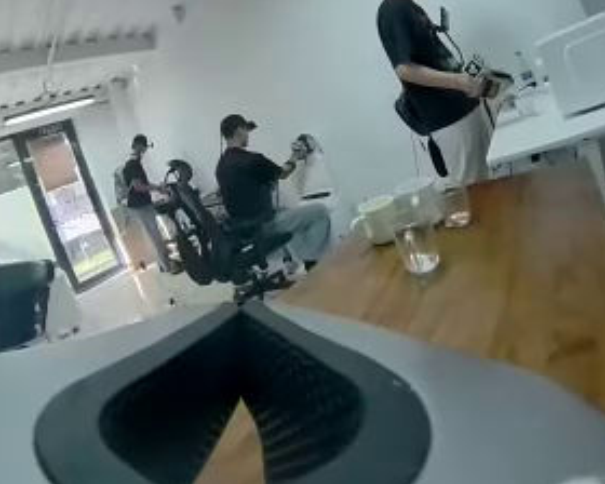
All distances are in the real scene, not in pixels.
(1) Could you work out the distance between point <20, 83> and point <482, 37>?
Solution: 15.4 feet.
(2) Compute the depth of point <385, 130> in camera coordinates.
Solution: 7.4 feet.
(3) Quick sanity check: point <482, 37> more than 12 feet out from the camera? Return a boolean.
Solution: False
(4) Does the camera see point <96, 243> from a shorter distance than point <173, 100>? Return a boolean.
Solution: False
(5) Determine whether point <63, 243> is positioned at a distance of less than 10 feet from the camera. Return a boolean.
Solution: False
(6) Could you estimate how far point <20, 83> is from the camera?
Solution: 8.8 feet.
(7) In this picture, how far from the camera is point <247, 63>?
Solution: 8.7 feet.
